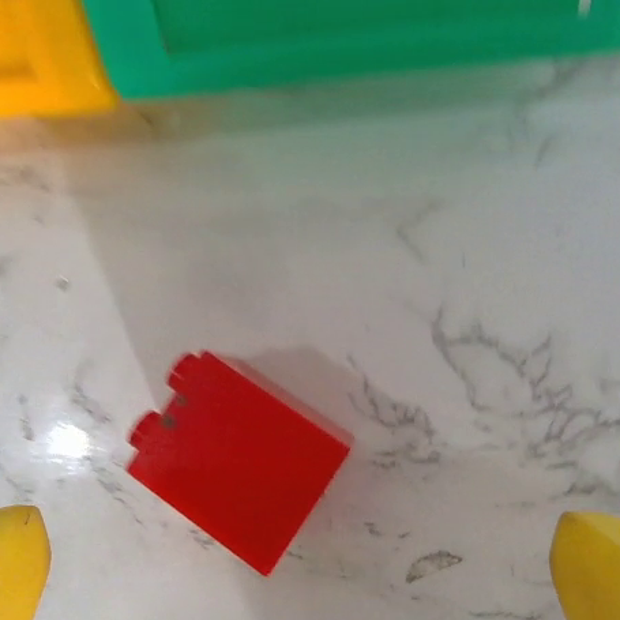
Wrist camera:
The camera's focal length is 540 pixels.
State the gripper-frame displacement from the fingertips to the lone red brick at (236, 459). 1.3 cm to the left / 0.0 cm up / 2.1 cm forward
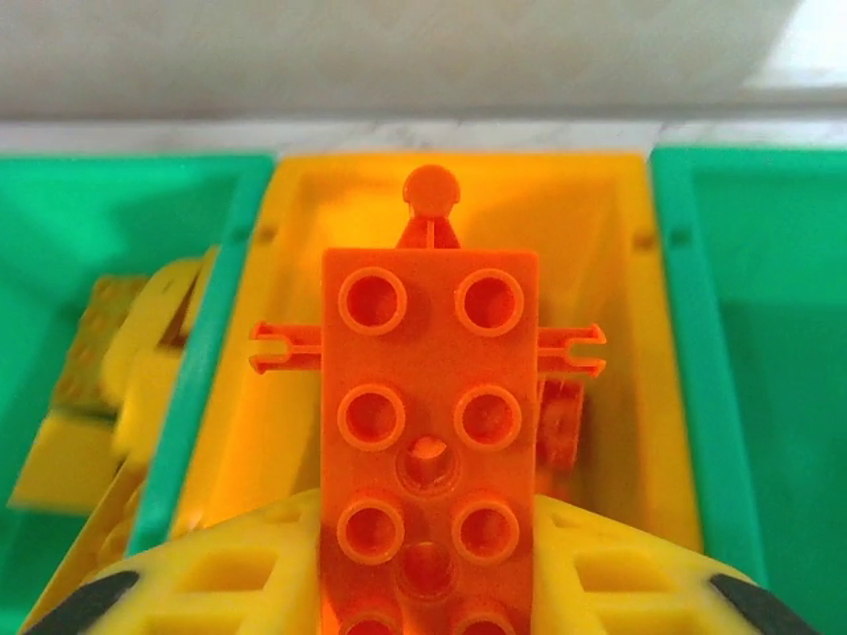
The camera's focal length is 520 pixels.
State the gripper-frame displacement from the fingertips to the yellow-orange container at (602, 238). 5.8 cm to the right / 2.5 cm up / 9.8 cm forward
